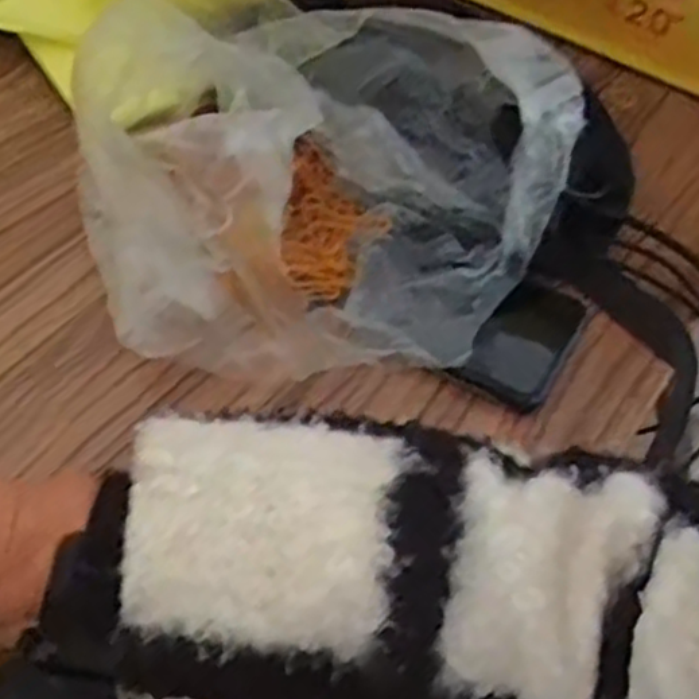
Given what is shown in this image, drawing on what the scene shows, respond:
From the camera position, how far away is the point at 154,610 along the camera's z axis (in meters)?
0.286

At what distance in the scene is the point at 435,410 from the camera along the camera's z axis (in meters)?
0.447

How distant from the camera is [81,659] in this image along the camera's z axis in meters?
0.309

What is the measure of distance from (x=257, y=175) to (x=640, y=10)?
35.1 centimetres

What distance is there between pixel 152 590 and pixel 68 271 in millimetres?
253

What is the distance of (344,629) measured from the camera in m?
0.294

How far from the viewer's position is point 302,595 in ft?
0.962

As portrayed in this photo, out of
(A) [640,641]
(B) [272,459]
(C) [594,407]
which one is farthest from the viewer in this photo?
(C) [594,407]

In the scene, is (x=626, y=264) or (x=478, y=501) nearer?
(x=478, y=501)

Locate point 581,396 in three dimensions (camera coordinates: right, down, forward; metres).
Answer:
(0.115, 0.023, 0.457)

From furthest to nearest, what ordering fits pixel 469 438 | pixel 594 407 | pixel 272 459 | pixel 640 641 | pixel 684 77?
pixel 684 77, pixel 594 407, pixel 469 438, pixel 272 459, pixel 640 641

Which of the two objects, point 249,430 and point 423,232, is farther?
point 423,232

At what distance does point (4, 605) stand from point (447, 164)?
279 millimetres

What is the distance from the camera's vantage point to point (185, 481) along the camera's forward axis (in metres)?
0.305

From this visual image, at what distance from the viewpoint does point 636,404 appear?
1.517 feet

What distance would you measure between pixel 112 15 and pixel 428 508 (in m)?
0.279

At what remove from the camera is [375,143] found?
0.466m

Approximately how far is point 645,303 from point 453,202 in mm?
119

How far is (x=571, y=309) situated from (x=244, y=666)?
0.279m

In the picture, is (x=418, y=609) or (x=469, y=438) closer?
(x=418, y=609)

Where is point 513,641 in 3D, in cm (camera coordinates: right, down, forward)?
(5.2, 9.3, 29.7)

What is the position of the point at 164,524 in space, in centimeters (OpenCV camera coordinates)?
(-5.7, 5.4, 29.4)

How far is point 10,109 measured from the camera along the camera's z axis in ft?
1.864
